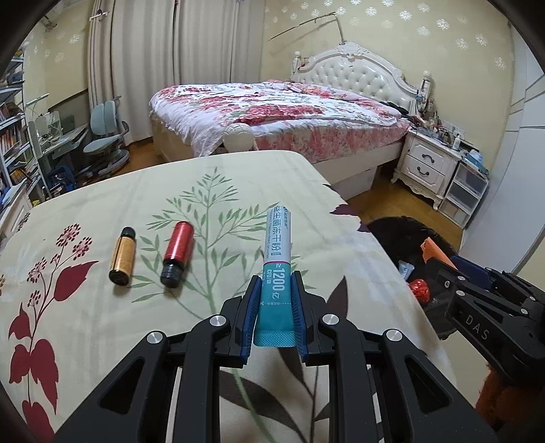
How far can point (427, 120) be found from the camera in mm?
1409

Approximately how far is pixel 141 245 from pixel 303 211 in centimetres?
20.9

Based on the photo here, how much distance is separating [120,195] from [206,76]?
2.842 m

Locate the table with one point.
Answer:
[102,341]

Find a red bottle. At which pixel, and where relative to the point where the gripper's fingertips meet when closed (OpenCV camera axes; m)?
[178, 254], offset (-0.090, -0.011, 0.051)

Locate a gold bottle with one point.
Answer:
(123,256)

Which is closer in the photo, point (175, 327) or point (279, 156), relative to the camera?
point (175, 327)

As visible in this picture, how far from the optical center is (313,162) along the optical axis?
895mm

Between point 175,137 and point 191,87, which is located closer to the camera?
point 175,137

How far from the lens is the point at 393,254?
1.414ft

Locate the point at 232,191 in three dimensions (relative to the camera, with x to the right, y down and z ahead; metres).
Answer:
(-0.061, -0.055, 0.300)

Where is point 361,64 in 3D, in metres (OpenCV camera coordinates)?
(0.976, -1.824, 1.621)

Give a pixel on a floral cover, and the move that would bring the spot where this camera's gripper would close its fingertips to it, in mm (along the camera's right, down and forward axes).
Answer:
(273, 109), offset (-2, -495, 582)

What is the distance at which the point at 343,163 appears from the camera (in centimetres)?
105.8

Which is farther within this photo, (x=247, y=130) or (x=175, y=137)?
(x=175, y=137)

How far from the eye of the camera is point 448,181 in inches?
49.56

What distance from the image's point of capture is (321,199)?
0.993ft

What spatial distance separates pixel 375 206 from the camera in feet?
4.609

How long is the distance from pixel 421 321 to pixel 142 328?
27.4cm

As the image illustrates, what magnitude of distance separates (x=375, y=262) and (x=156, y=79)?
9.619 ft

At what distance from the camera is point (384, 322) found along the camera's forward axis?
0.541ft
